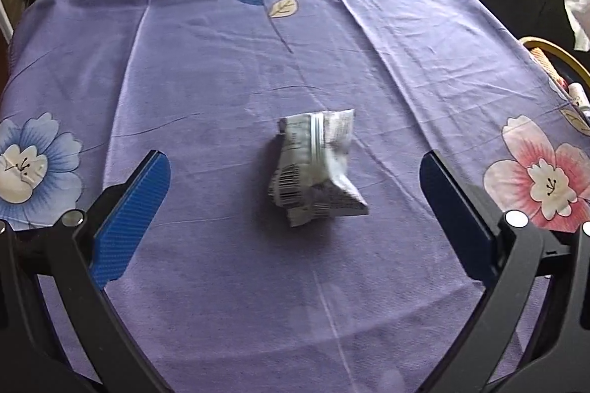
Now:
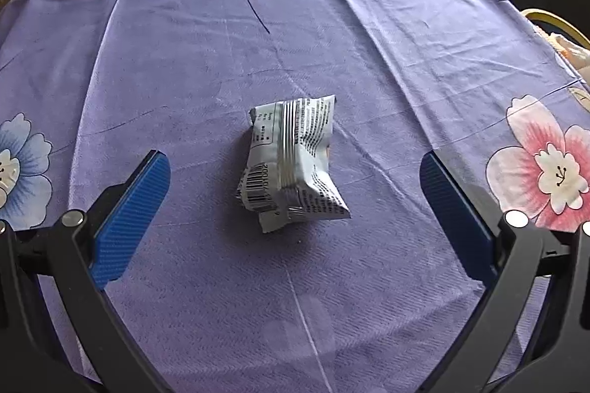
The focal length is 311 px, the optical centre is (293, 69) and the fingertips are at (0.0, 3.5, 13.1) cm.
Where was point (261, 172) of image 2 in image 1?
[292, 172]
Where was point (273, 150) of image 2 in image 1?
[303, 153]
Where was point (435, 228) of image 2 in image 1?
[438, 228]
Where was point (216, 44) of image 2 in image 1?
[243, 60]
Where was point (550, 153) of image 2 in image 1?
[542, 167]
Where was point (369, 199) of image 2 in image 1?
[382, 200]
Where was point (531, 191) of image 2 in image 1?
[523, 199]
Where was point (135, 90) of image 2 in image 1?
[167, 97]
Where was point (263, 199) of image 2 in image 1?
[294, 196]
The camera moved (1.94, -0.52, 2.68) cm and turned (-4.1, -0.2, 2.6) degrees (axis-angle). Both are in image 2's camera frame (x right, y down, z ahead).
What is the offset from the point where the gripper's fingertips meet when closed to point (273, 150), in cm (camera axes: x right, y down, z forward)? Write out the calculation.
Match in image 1: (303, 153)
Lens distortion: small
With the camera's turn undone = (303, 153) rotated by (4.1, 0.2, -2.6) degrees = (307, 129)
Parallax in x = 307 − 273 = 34 px
Pixels from centre = 307 − 293 = 14 px
Depth = (focal length × move right − pixels from centre × move ahead) / parallax = (311 × 1.94 − 14 × 2.68) / 34 = (603.34 − 37.52) / 34 = 565.82 / 34 = 16.6 cm
Right of the camera ≈ -1.1 cm
Down from the camera ≈ 4.5 cm
From the fingertips = (right, down, depth) − fingertips = (-1.1, 4.5, 16.6) − (0.0, 3.5, 13.1) = (-1.1, 1.0, 3.5) cm
If I closed now, would that point be between the fingertips? no
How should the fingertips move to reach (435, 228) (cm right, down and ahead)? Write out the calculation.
Match in image 1: (438, 228)
Lens distortion: significant, but it mostly cancels in the depth
With the camera's turn undone = (438, 228) rotated by (4.1, 0.2, -2.6) degrees = (441, 195)
Parallax in y = 195 − 228 = -33 px
Pixels from centre = 195 − 69 = 126 px
Depth = (focal length × move down − pixels from centre × move ahead) / parallax = (311 × (-0.52) − 126 × 2.68) / (-33) = (-161.72 − 337.68) / (-33) = -499.4 / (-33) = 15.1 cm
Right of the camera ≈ 8.3 cm
Down from the camera ≈ 9.3 cm
From the fingertips = (right, down, depth) − fingertips = (8.3, 9.3, 15.1) − (0.0, 3.5, 13.1) = (8.3, 5.8, 2.0) cm
If I closed now, would that point be between the fingertips? no
